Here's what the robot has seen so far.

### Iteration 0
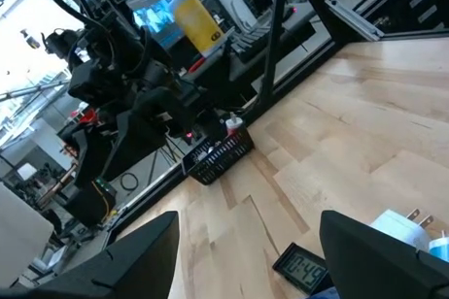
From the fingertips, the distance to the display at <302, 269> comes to 20.4 centimeters.

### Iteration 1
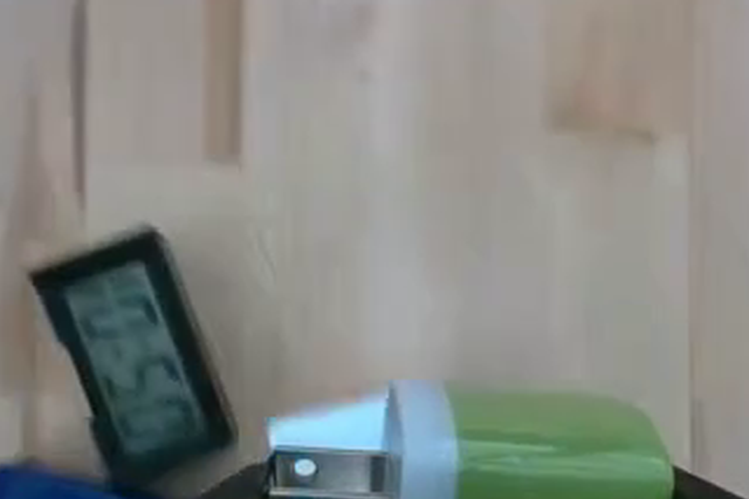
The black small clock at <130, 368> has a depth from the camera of 19.3 centimeters.

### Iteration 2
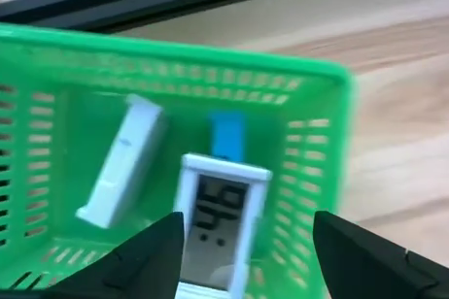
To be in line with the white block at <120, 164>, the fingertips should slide 5.6 centimeters to the left.
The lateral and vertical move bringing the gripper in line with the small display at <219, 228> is 1.1 centimeters to the left and 1.2 centimeters down.
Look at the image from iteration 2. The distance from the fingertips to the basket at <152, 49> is 7.2 centimeters.
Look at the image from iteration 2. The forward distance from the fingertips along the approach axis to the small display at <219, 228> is 1.6 centimeters.
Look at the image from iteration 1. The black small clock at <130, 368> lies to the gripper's left.
